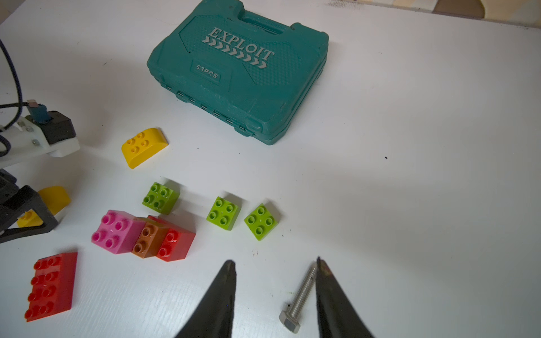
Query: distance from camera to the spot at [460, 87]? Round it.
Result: ~13 inches
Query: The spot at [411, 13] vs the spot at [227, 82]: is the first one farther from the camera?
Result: yes
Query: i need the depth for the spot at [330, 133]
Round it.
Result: ~12 inches
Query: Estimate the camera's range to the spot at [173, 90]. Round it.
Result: ~12 inches
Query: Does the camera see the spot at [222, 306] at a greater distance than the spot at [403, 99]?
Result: no
